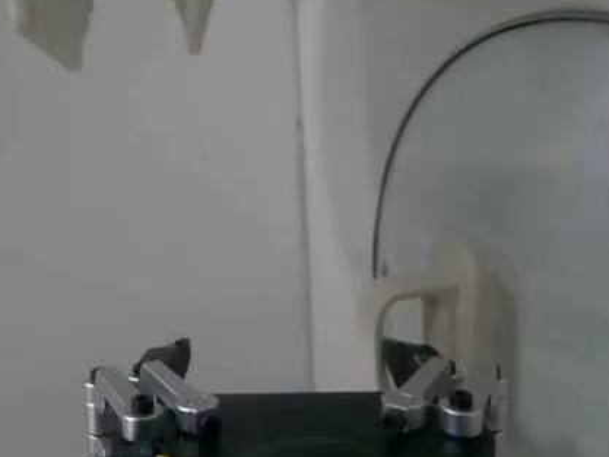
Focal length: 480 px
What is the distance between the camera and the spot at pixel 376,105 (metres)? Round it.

roughly 0.35 m

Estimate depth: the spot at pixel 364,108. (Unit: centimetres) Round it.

roughly 37 cm

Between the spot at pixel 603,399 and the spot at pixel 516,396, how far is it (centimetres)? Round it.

roughly 5 cm

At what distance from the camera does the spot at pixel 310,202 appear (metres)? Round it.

roughly 0.53 m

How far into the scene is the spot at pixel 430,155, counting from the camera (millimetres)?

roughly 278 mm

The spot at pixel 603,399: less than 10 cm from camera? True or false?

false

